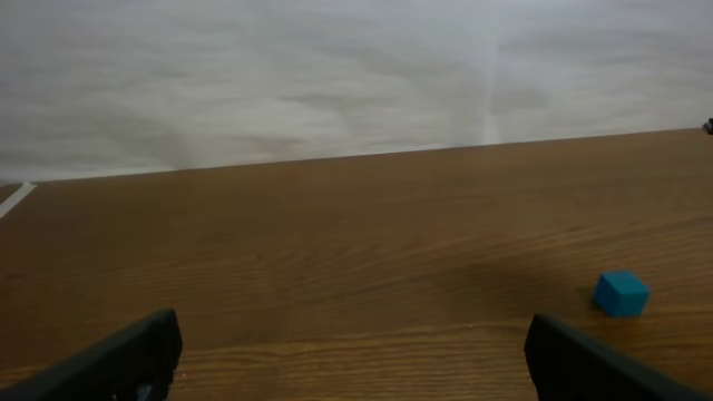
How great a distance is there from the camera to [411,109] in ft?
2.00

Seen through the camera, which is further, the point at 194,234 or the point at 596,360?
the point at 194,234

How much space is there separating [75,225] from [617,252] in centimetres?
65.2

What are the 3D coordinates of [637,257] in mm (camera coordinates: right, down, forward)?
(295, 57, 364)

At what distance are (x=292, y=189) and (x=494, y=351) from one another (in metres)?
0.35

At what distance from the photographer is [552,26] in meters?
0.55

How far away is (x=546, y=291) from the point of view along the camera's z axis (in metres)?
0.33

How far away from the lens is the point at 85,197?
54.2 centimetres

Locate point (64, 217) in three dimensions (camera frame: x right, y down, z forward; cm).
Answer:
(-39.4, 2.3, 49.5)

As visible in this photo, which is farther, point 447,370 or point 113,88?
point 113,88

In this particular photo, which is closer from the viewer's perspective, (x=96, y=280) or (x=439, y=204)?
(x=96, y=280)

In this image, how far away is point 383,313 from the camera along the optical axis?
0.32 meters

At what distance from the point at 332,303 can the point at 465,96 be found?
1.421 ft

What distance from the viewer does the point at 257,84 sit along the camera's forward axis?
22.07 inches

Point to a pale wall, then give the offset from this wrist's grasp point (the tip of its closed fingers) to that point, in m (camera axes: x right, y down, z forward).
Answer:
(333, 67), offset (-0.023, -0.245, 0.467)

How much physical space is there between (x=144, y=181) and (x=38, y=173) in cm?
18.0

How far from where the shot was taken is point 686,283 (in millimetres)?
329

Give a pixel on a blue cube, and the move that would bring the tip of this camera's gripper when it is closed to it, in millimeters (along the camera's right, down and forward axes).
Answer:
(621, 292), offset (224, 39, 198)

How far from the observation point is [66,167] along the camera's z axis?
58.9 centimetres
